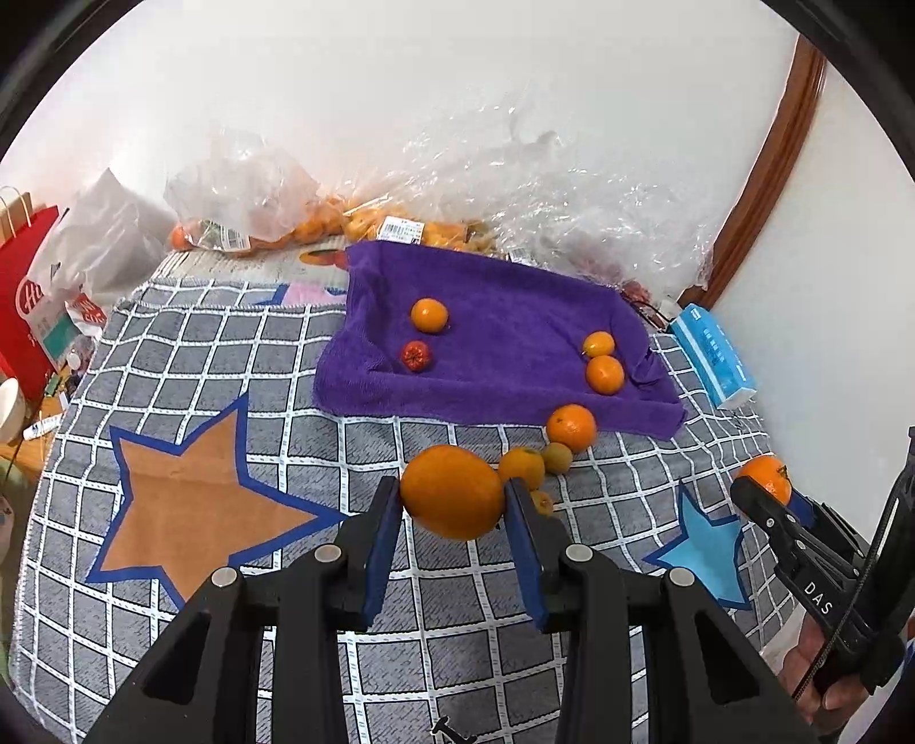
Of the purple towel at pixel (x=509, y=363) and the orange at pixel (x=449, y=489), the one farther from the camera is the purple towel.
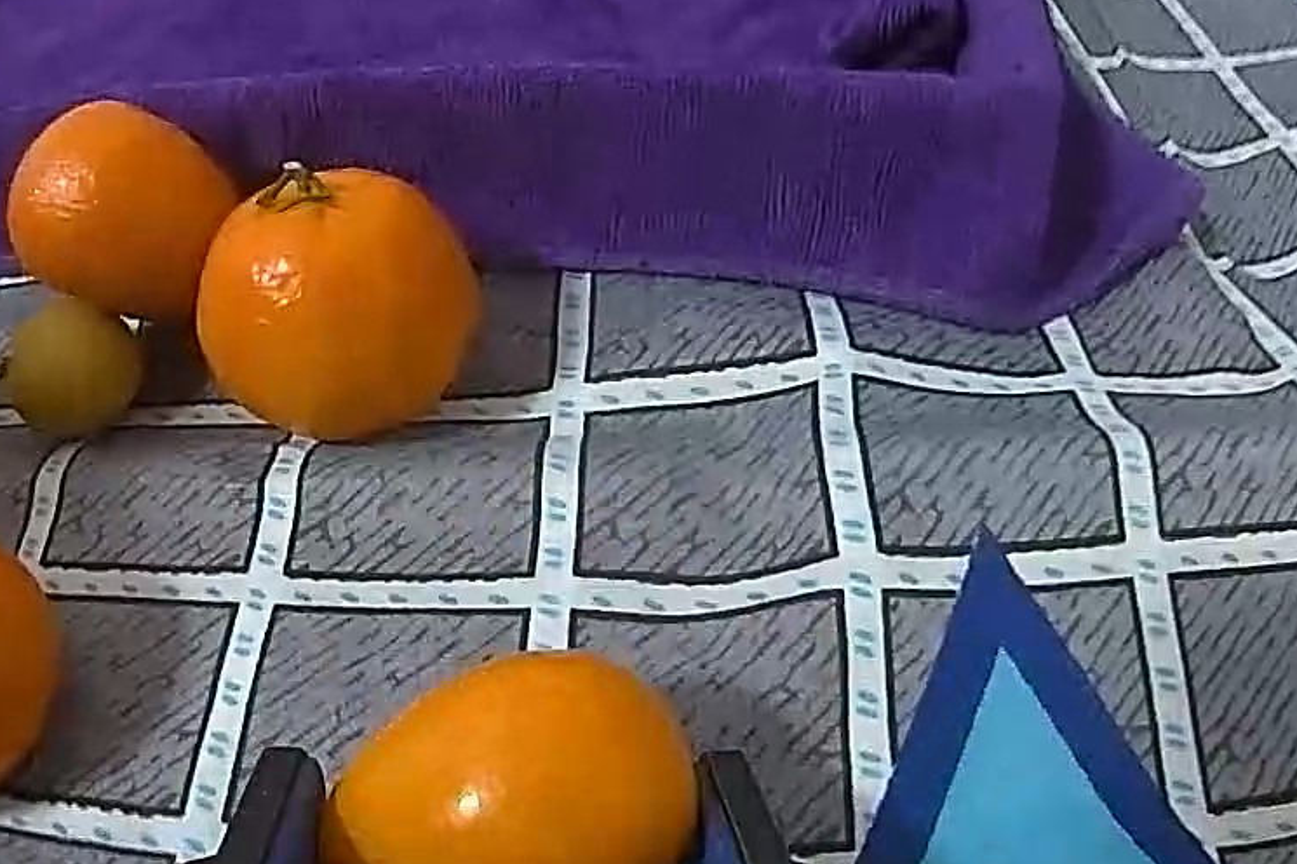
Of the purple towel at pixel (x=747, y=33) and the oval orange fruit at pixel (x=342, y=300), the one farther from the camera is the purple towel.
